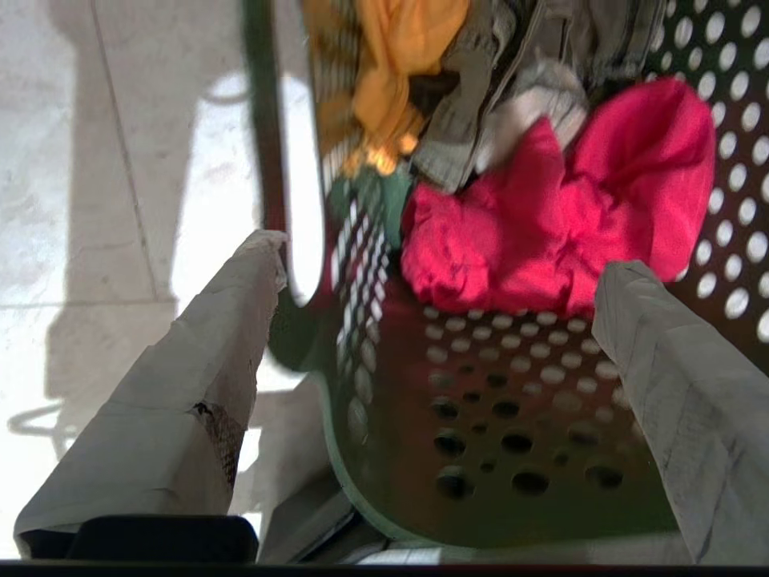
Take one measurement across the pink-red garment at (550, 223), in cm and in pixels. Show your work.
Actual span ≈ 22.7 cm
Endpoints: (411, 285), (713, 152)
Apparent span = √((713 − 411)² + (285 − 152)²) = 330 px
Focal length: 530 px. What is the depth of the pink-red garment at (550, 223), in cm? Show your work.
Distance from the camera = focal length × actual span / apparent span = 530 × 22.7 / 330 = 36.5 cm
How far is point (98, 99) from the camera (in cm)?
44.7
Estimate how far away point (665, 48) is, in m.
0.38
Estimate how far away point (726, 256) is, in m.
0.34
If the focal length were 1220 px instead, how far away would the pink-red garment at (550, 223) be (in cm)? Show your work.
Distance from the camera = focal length × actual span / apparent span = 1220 × 22.7 / 330 = 83.9 cm
